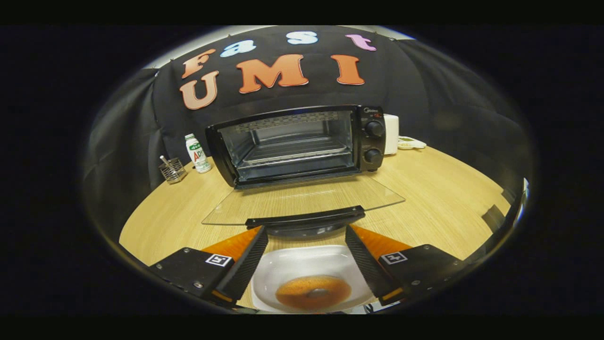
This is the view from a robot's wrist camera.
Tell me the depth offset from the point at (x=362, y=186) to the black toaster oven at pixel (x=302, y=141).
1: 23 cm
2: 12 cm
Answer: 2
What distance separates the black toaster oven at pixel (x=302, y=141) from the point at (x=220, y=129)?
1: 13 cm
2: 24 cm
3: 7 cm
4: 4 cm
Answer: 2
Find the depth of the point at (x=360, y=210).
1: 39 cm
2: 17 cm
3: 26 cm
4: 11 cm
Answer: 2
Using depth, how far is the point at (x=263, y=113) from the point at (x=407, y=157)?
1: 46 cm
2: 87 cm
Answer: 1
